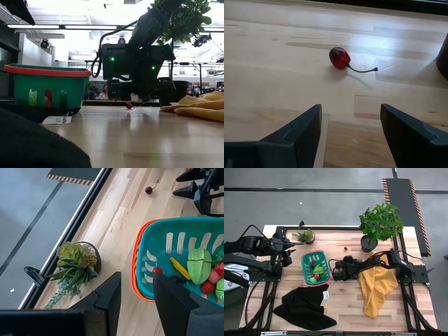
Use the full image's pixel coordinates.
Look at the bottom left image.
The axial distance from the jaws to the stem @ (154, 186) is 41.2 cm.
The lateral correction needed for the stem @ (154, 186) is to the right.
